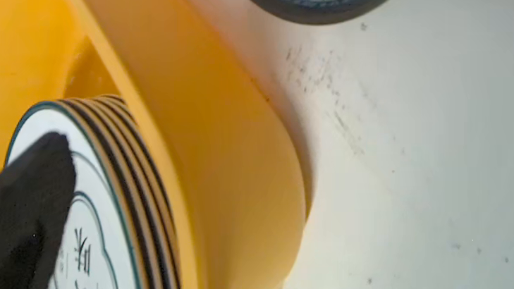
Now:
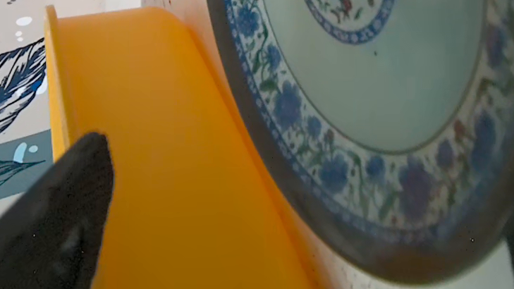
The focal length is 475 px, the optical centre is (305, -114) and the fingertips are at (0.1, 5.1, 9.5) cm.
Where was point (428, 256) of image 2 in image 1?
out of view
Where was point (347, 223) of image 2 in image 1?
[324, 7]
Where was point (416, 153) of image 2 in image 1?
out of view
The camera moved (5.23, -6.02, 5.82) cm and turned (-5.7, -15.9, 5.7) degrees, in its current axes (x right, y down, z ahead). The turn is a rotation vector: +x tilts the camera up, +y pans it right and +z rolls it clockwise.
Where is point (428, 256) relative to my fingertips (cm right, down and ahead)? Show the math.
Same point in image 1: out of view, so can't triangulate
Depth by eye: about 9.8 cm
Right of the camera: about 2.5 cm
Down from the camera: about 7.1 cm
Offset = (right, down, depth) - fingertips = (2.5, 7.1, 9.8) - (0.1, 5.1, 9.5) = (2.4, 2.0, 0.3) cm
Between the fingers? no
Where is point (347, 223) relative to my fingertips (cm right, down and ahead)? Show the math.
Same point in image 1: (324, 7)
Lens distortion: small
With the camera's turn undone = (324, 7) rotated by (5.7, 15.9, -5.7) degrees = (469, -47)
Shift in y = -47 - 223 = -270 px
Pixels from centre = -47 - (-114) = 67 px
Depth = (focal length * move down - pixels from centre * move ahead) / shift = (475 * (-6.02) - 67 * 5.82) / (-270) = (-2859.5 - 389.94) / (-270) = -3249.44 / (-270) = 12.0 cm
Right of the camera: about 1.1 cm
Down from the camera: about 8.0 cm
Offset = (right, down, depth) - fingertips = (1.1, 8.0, 12.0) - (0.1, 5.1, 9.5) = (1.0, 2.9, 2.5) cm
Between the fingers? no
